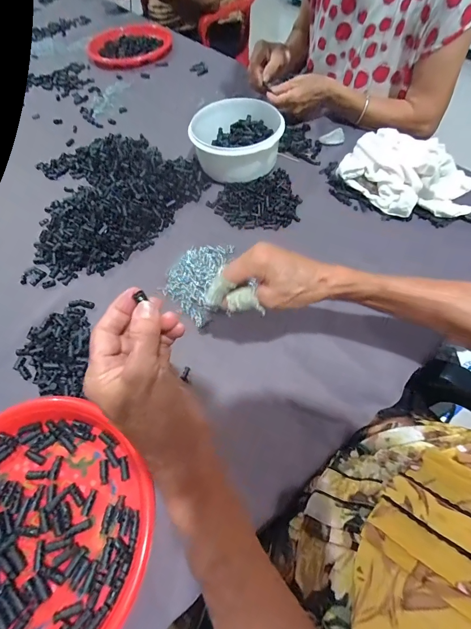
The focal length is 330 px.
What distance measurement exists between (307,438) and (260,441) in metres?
0.054

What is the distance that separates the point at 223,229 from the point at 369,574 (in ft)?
1.554

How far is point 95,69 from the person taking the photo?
0.871m

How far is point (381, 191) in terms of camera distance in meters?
0.532

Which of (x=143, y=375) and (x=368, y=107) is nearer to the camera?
(x=143, y=375)

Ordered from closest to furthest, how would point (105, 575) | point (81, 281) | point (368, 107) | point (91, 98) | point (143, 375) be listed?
point (143, 375), point (105, 575), point (81, 281), point (368, 107), point (91, 98)

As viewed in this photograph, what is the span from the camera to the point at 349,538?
26.4cm

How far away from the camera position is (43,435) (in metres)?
0.379

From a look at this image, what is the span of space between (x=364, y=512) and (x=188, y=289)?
0.335 m

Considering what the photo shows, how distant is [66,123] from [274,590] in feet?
2.999

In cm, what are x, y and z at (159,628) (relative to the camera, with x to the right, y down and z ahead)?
(-6.5, 27.0, 28.1)

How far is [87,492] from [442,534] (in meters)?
0.324

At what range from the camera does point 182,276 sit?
0.487 metres

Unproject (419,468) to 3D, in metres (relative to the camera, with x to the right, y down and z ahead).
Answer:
(0.146, 0.122, 0.259)

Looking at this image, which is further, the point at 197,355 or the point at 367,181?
the point at 367,181

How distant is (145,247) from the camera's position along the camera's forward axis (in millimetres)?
530

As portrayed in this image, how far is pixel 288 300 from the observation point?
0.310 meters

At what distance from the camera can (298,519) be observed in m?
0.320

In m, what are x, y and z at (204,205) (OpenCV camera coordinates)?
(-0.054, -0.192, 0.577)

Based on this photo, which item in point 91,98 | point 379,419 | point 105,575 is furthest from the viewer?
point 91,98

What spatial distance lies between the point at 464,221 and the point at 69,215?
0.635 m

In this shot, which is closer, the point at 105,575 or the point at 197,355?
the point at 105,575

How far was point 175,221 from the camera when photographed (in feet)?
1.841
